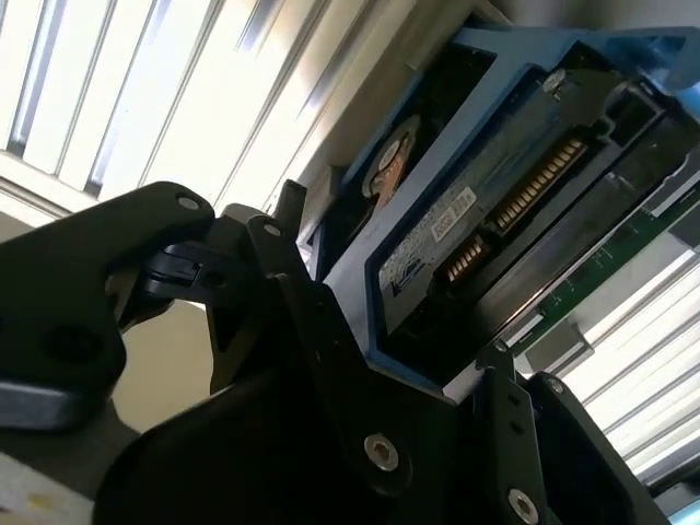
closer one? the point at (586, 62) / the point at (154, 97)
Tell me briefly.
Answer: The point at (586, 62) is nearer.
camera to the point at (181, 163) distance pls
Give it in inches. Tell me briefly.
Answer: It's 9.3 inches away.
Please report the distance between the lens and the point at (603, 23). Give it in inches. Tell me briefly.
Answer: I'd say 7.5 inches.
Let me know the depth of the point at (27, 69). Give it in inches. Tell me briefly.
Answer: That's 8.4 inches.
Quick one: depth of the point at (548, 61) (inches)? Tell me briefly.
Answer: It's roughly 3.5 inches from the lens.
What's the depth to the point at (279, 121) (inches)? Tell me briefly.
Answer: Depth: 8.8 inches.
